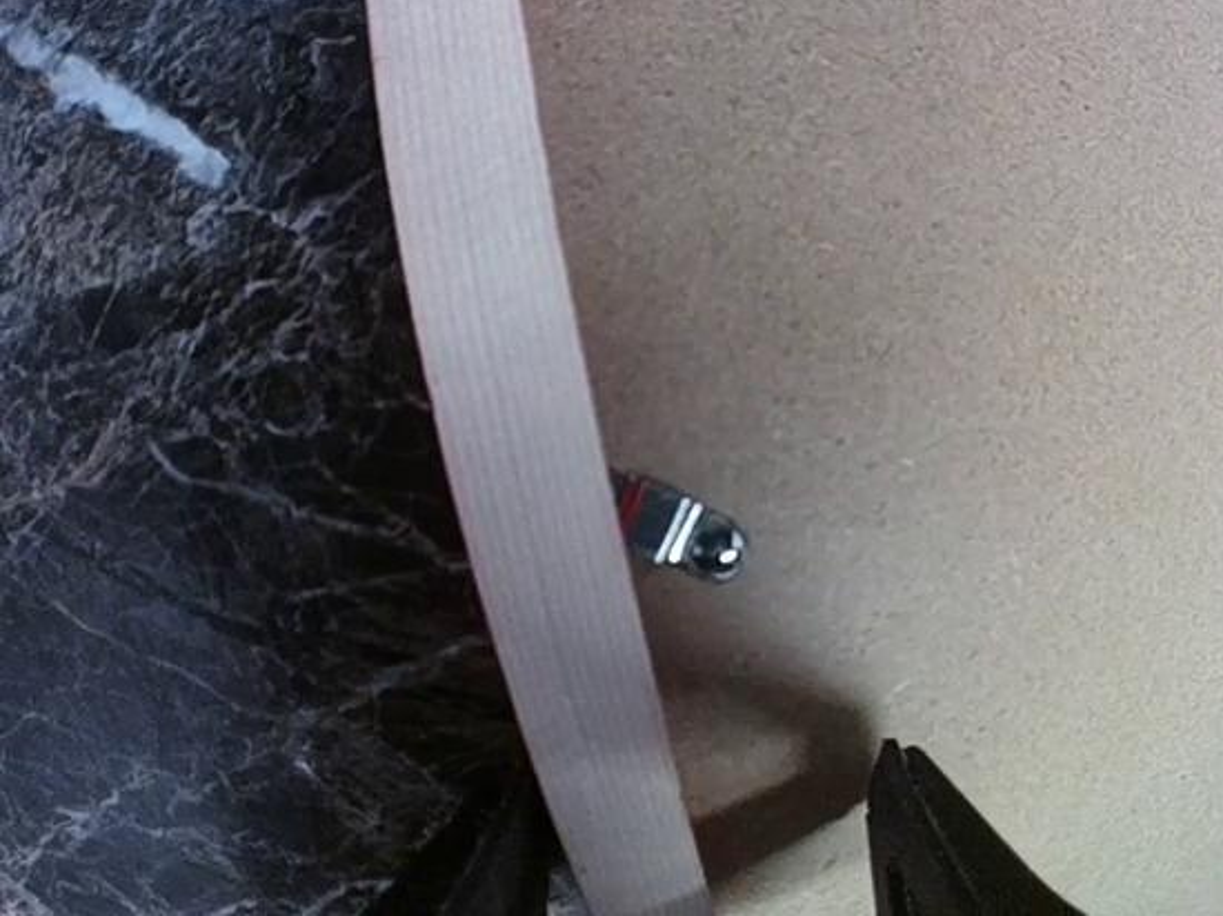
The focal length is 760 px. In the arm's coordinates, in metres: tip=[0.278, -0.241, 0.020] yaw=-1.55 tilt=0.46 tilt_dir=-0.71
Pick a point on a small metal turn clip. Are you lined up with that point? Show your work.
Small metal turn clip: pixel (670, 528)
Spot straight below the gripper: (705, 781)
Gap right in the image ≈ -0.004 m
Gap up in the image ≈ 0.038 m
Image right, in the arm's axes = (cos(yaw), sin(yaw)) = (cos(-1.55), sin(-1.55)) = (0.021, -1.000)
Image up, in the arm's axes = (-sin(yaw), cos(yaw)) = (1.000, 0.021)
Move = gap right × image right + gap up × image up = -0.004 × (0.021, -1.000) + 0.038 × (1.000, 0.021) = (0.038, 0.005) m
Target = tip + move = (0.278, -0.241) + (0.038, 0.005) = (0.316, -0.236) m
Length of the move = √(0.038² + 0.005²) = 0.038 m
Lined up (within 0.02 m)? 0.038 ≥ 0.02, so no
